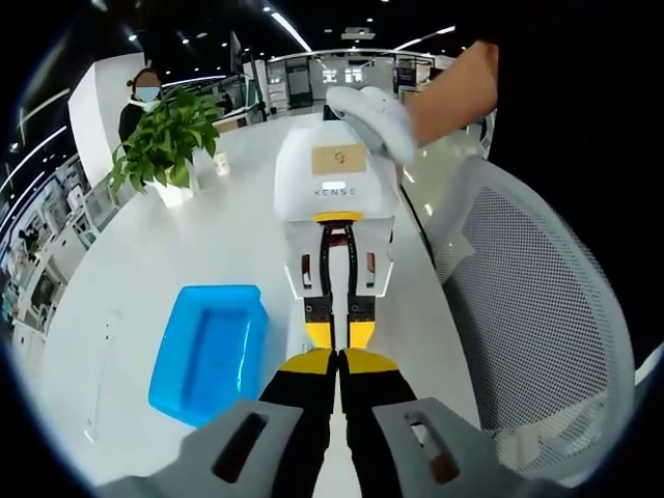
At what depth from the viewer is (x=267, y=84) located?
436.3cm

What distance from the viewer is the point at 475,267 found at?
257 mm

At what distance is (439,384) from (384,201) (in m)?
0.203

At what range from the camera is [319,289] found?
16.9 cm

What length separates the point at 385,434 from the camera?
4.3 centimetres

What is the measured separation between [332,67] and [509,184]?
600.3 centimetres

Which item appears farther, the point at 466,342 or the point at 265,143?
the point at 265,143

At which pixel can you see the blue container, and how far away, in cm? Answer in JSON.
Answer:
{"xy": [206, 348], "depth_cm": 22.7}

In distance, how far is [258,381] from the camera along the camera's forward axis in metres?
0.199

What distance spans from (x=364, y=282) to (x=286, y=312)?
142 millimetres

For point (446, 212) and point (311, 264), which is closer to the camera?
point (311, 264)

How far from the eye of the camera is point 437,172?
7.311 ft

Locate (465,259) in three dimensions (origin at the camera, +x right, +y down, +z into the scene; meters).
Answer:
(0.188, 0.015, 0.280)

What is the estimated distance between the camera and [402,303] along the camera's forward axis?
0.860ft

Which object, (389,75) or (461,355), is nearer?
(461,355)

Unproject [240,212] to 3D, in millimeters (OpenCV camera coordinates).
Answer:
(-214, -84, 454)

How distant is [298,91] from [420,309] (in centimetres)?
615.4

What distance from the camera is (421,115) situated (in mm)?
193

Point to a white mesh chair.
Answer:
[518, 312]
